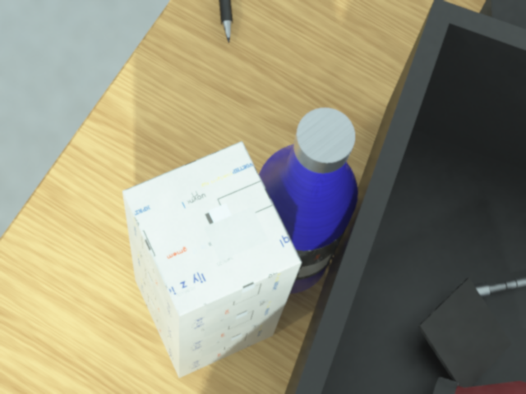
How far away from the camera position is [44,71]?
5.869 ft

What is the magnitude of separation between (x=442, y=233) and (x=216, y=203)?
26.1 cm

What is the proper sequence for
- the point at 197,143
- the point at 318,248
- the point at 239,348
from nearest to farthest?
the point at 318,248, the point at 239,348, the point at 197,143

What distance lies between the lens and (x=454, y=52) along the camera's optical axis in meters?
0.733

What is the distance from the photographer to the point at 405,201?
2.766 feet

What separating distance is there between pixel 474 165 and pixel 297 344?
18.3 centimetres

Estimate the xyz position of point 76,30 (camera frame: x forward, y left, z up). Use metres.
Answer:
(1.812, 0.283, 0.252)

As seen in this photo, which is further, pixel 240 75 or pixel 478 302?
pixel 240 75

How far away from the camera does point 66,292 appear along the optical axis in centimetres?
81.0

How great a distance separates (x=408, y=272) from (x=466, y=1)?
0.714 ft

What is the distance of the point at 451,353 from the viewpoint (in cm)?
78.7

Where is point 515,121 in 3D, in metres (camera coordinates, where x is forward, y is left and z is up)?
(0.789, -0.167, 0.050)

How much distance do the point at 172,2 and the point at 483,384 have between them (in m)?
0.354

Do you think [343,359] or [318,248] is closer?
[318,248]

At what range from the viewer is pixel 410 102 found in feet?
2.246

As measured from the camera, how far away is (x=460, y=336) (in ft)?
2.603

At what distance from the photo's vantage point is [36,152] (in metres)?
1.750
